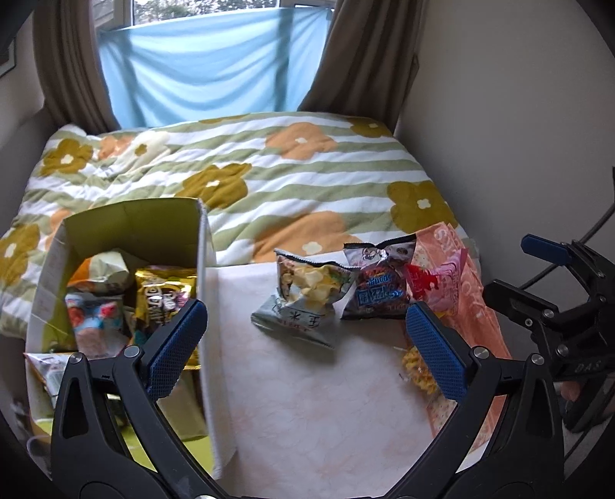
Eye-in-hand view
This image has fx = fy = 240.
Need the farther of the spot at x=257, y=217 and the spot at x=177, y=348 from the camera.
[a] the spot at x=177, y=348 [b] the spot at x=257, y=217
b
What's the camera's distance to the spot at x=145, y=84?
[a] 138.5 cm [b] 83.8 cm
b
Is the spot at x=236, y=94 set back farther from the camera than the spot at x=294, y=334?
[a] No [b] Yes
b
What is the depth value of the spot at x=223, y=155?
[a] 83.1 cm [b] 136.6 cm [c] 224.6 cm [d] 369.1 cm
a
how far is the spot at x=426, y=204 from the spot at x=223, y=155 in real life
[a] 271.9 cm [b] 513.2 cm [c] 144.0 cm [d] 76.3 cm
d
